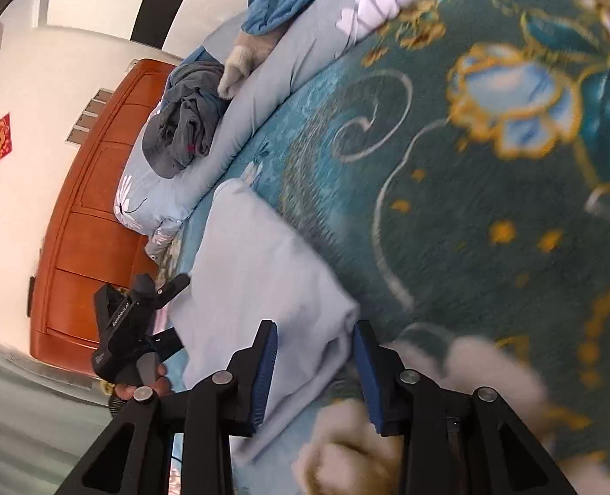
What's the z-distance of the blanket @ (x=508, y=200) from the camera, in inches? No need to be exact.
3
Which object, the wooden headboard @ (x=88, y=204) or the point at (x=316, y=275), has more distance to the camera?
wooden headboard @ (x=88, y=204)
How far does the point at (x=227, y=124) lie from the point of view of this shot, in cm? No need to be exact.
40
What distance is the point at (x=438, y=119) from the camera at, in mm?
117
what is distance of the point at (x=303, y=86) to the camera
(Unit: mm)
282
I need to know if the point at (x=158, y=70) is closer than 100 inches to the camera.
Yes
